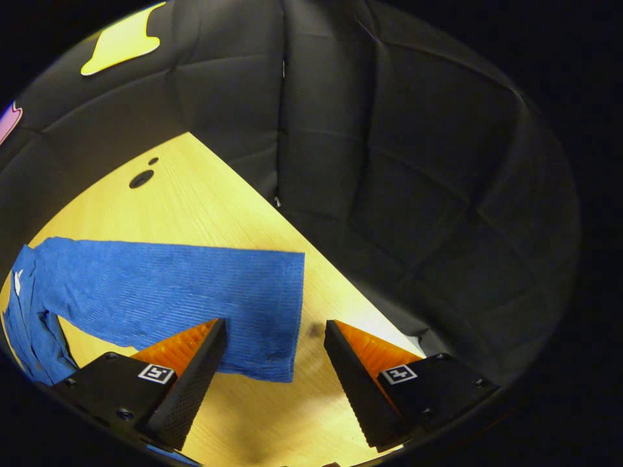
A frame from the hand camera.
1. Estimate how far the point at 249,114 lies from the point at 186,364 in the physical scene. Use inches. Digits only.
25.6
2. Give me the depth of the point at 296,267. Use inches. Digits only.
7.1
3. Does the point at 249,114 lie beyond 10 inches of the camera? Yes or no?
yes
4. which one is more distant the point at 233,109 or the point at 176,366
point at 233,109
